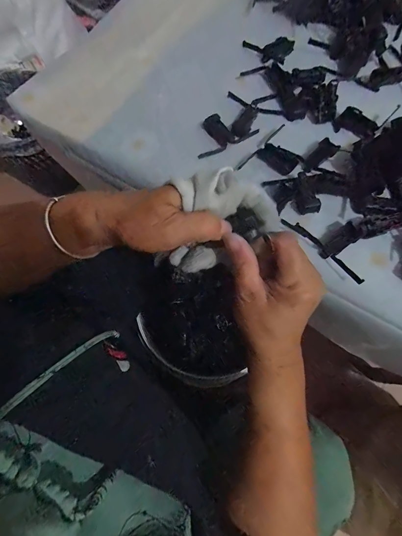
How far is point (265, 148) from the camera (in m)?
0.322
